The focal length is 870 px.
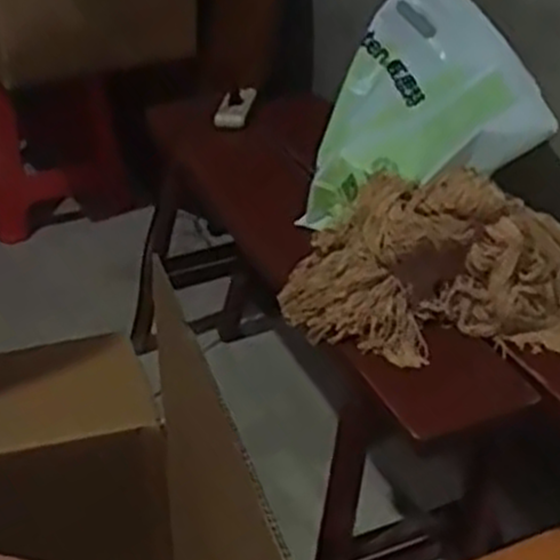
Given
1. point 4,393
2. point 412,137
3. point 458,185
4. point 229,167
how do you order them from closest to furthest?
1. point 458,185
2. point 4,393
3. point 412,137
4. point 229,167

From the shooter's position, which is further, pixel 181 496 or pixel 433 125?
pixel 433 125

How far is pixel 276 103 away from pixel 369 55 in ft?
1.191

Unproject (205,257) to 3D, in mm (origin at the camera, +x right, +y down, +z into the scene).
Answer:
(-148, -43, 1718)

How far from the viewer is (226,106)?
4.953ft

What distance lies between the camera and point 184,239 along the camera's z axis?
6.677ft

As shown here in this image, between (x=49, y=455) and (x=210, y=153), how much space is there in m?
0.730

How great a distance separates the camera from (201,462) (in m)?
1.051

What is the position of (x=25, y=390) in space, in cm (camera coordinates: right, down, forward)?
(-32.1, 13.9, 107.6)

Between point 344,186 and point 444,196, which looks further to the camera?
point 344,186

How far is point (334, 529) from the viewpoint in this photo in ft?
3.452

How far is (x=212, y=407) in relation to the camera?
3.310ft

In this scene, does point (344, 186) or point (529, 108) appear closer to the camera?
point (529, 108)

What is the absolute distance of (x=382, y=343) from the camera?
3.304 feet

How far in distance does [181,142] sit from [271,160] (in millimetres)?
179

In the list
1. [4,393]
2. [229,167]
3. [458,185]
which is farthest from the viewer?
[229,167]

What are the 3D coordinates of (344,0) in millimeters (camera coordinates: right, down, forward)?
(113, -495, 1608)

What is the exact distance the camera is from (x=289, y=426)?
1709 mm

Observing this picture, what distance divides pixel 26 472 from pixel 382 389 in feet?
1.377

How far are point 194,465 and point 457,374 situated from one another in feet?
1.089

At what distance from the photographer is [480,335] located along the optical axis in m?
1.026

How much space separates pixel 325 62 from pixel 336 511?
964 millimetres

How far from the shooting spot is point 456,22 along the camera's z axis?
3.951 ft
